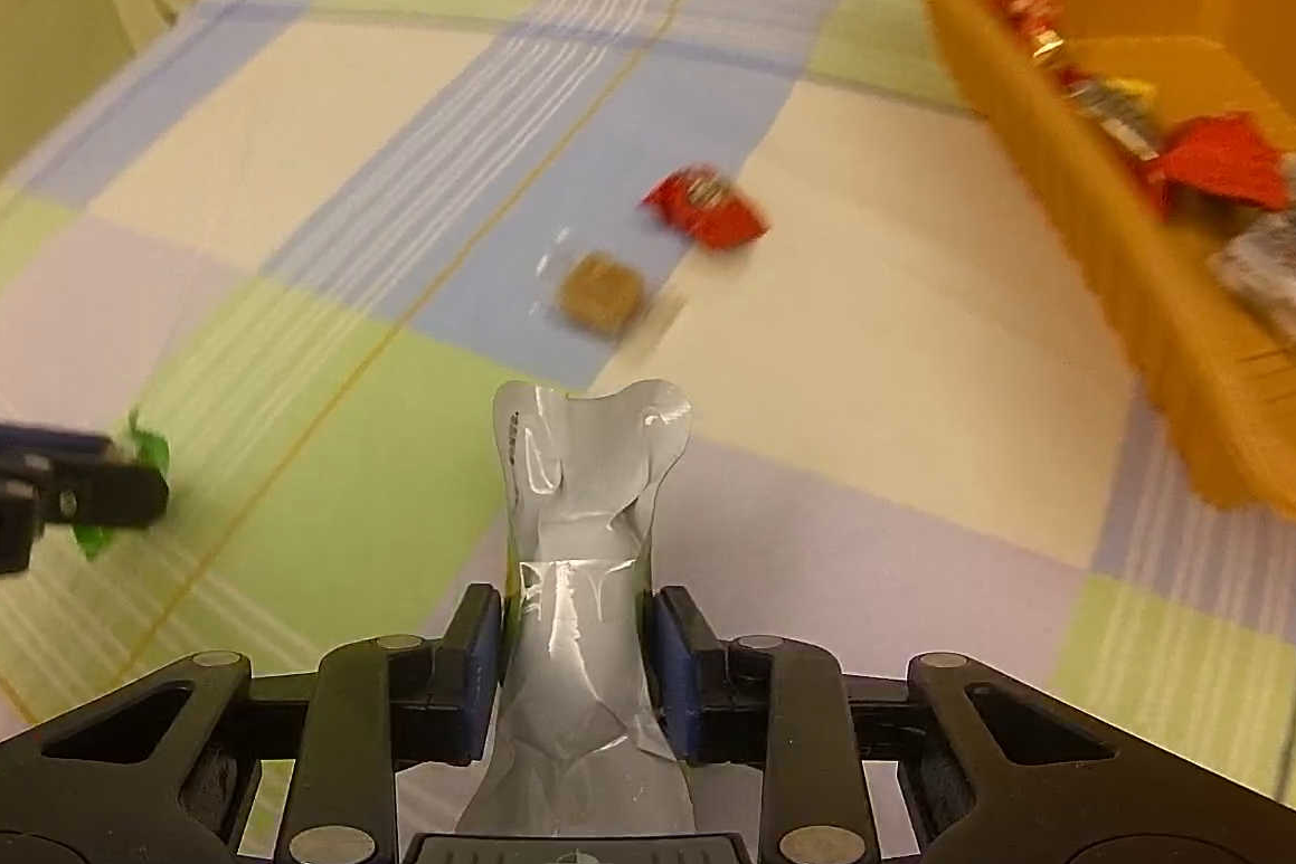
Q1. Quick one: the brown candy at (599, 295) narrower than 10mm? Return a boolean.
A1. false

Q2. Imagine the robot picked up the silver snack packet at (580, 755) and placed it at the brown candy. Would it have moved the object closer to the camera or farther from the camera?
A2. farther

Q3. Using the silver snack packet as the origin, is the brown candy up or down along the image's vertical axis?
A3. up

